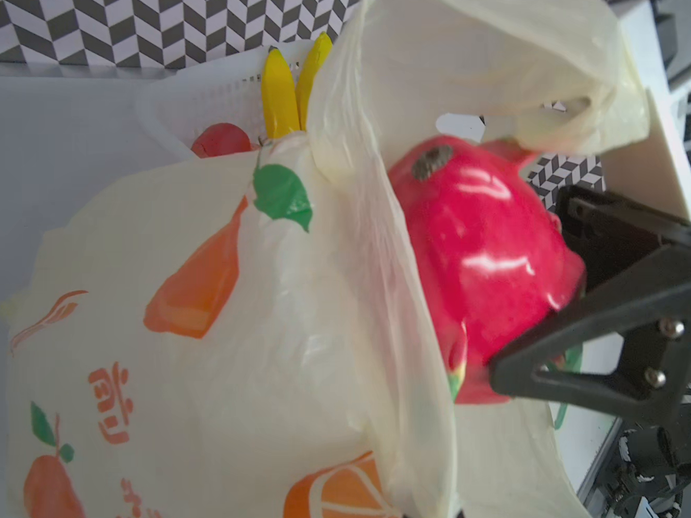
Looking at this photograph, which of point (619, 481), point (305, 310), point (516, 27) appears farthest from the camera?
point (619, 481)

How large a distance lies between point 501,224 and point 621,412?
0.283 feet

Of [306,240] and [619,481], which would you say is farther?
[619,481]

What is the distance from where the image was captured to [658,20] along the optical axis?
0.100m

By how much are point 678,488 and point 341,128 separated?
0.585m

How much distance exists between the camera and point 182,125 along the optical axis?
0.379 metres

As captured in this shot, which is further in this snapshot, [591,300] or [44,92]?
[44,92]

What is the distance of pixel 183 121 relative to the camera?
0.380m

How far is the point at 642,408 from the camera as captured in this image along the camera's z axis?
0.107m

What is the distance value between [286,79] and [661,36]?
376 millimetres

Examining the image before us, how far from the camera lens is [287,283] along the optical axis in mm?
119

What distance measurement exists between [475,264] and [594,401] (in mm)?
72

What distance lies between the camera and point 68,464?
0.563 feet

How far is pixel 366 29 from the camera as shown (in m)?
0.104

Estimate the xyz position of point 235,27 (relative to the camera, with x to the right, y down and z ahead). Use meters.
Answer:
(-0.134, -0.284, 0.539)

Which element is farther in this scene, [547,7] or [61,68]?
[61,68]

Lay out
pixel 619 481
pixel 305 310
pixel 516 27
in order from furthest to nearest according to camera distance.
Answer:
pixel 619 481, pixel 305 310, pixel 516 27

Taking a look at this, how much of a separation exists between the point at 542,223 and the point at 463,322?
39 millimetres

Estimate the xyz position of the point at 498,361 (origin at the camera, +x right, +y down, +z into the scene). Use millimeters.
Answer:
(49, 31, 103)

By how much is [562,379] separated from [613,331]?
0.023 meters

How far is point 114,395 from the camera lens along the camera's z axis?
16.3cm

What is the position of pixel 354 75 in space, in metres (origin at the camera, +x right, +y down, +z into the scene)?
(0.004, -0.048, 0.105)

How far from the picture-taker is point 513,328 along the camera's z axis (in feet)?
0.336
